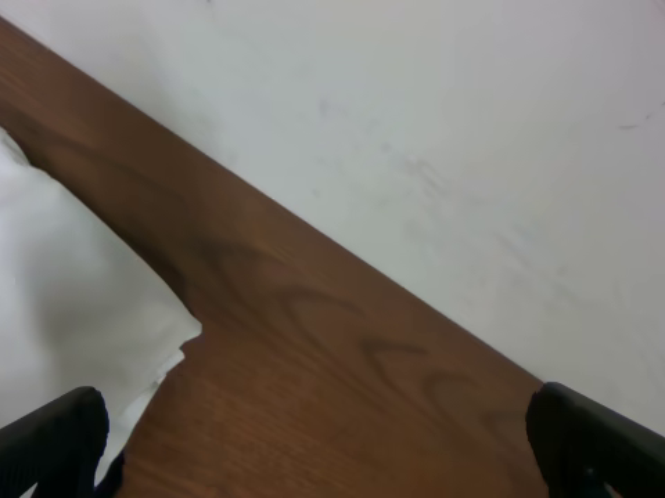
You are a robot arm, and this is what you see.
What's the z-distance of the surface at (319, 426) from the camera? 417 mm
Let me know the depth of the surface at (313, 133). 421 mm
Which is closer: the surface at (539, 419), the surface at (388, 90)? The surface at (539, 419)
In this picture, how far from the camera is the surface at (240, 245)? 449 mm
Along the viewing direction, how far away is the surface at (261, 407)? 390 mm
